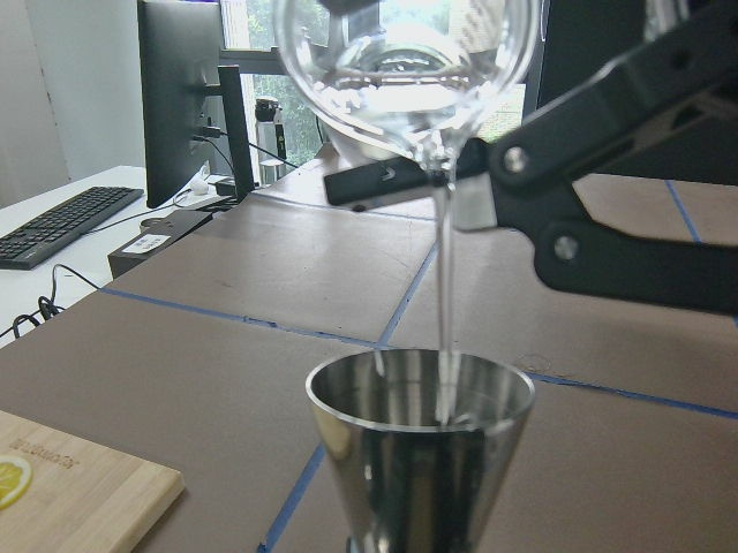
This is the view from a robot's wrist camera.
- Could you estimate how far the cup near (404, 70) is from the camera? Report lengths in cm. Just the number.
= 13.7
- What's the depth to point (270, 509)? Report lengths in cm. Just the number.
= 41.2
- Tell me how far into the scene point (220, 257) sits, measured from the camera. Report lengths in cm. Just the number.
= 81.4
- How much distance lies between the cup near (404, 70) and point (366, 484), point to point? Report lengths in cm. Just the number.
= 13.8
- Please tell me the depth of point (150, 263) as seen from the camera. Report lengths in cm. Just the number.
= 79.5
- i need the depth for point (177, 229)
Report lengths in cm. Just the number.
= 100.3
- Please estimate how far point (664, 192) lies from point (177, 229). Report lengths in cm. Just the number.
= 96.8
